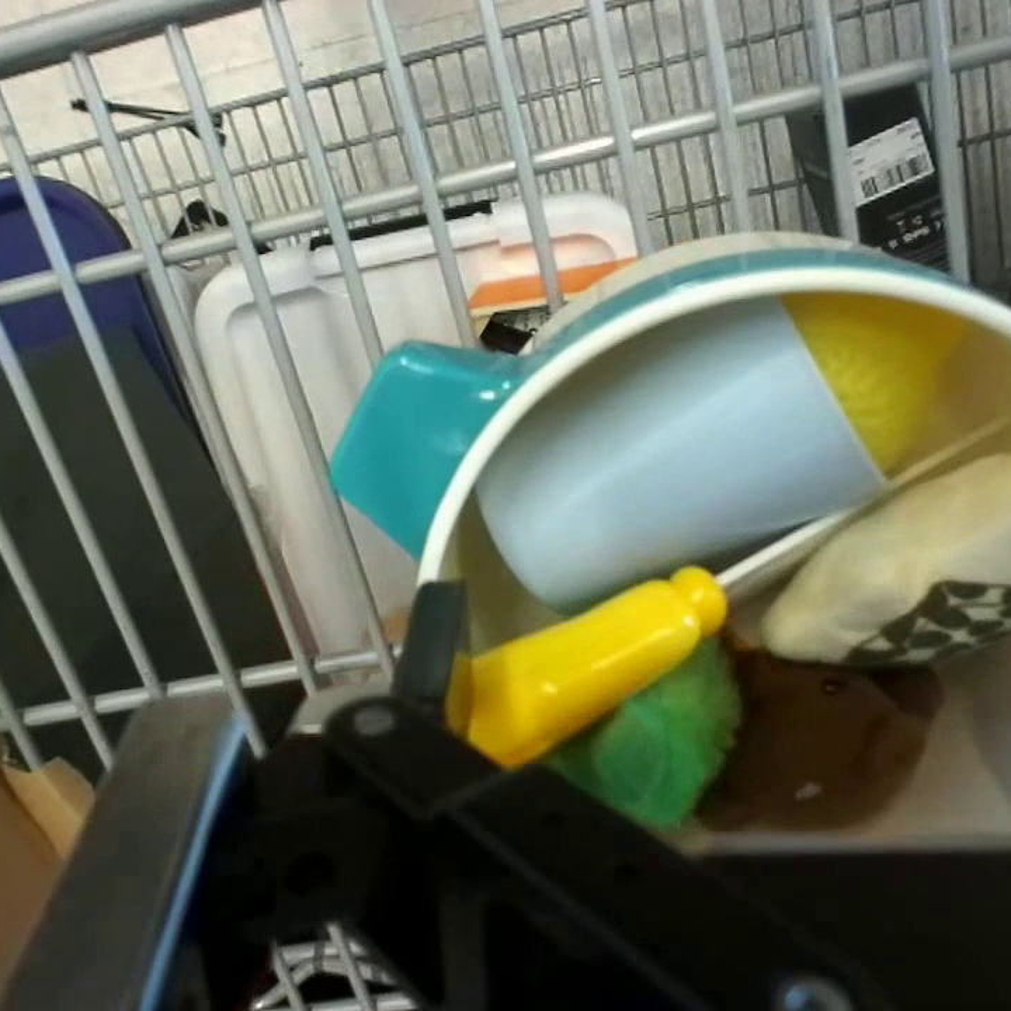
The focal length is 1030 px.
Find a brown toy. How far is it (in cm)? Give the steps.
Position in the image: (833, 732)
Endpoints: (737, 738), (917, 761)
Span in the image = sqrt((917 - 737)**2 + (761 - 738)**2) = 181 px
True span ~ 3.6 cm
Depth = focal length * true span / span in the image = 1030 * 3.6 / 181 = 20.5 cm
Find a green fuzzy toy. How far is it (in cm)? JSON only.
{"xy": [646, 760], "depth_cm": 18.9}
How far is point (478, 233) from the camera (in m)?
0.620
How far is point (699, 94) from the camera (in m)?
0.811
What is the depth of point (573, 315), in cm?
18.4
